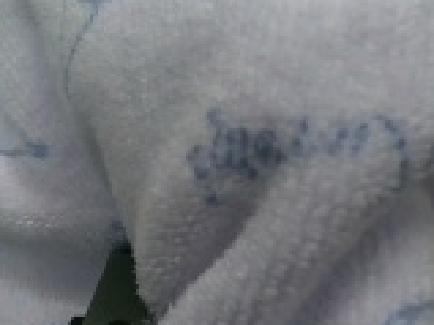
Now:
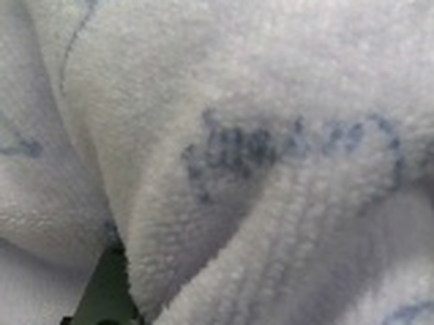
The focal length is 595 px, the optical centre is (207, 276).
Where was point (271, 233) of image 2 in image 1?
moved
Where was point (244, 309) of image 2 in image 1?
moved
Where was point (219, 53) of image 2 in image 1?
moved
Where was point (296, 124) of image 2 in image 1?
moved
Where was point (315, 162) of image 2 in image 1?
moved
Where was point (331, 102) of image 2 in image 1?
moved
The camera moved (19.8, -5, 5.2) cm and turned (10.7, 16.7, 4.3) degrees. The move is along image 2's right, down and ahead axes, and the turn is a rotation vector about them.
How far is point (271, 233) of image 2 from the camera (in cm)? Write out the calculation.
In image 1: it moved, so can't triangulate
Depth ≈ 6.8 cm
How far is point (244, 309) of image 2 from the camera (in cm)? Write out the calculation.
In image 1: it moved, so can't triangulate
Depth ≈ 7.0 cm
